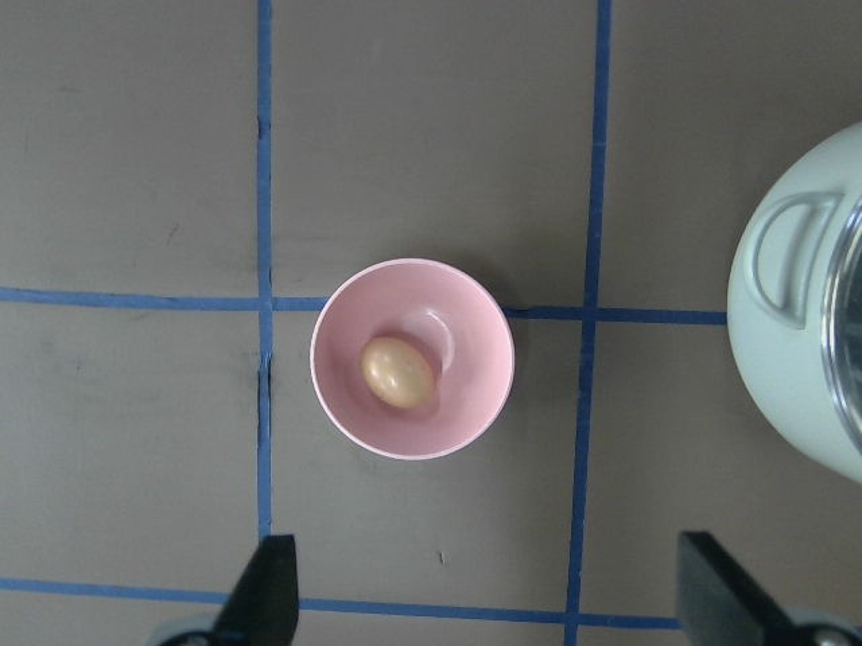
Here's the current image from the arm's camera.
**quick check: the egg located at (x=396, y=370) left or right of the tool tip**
left

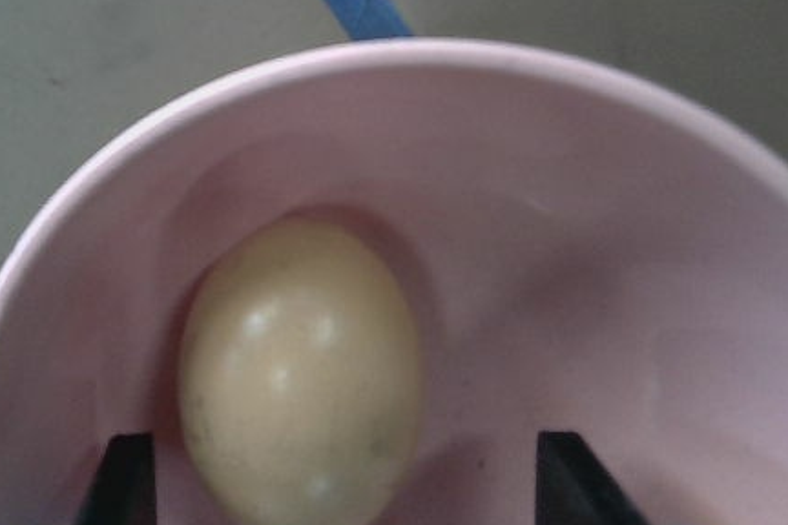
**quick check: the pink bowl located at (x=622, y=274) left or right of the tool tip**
right

